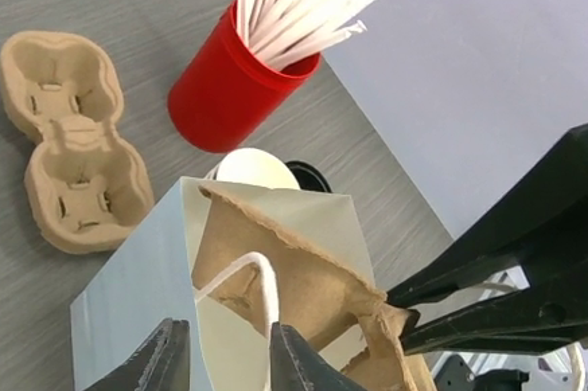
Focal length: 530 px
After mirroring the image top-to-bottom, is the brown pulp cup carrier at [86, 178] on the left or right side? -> Left.
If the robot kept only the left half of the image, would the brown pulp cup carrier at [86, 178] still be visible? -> Yes.
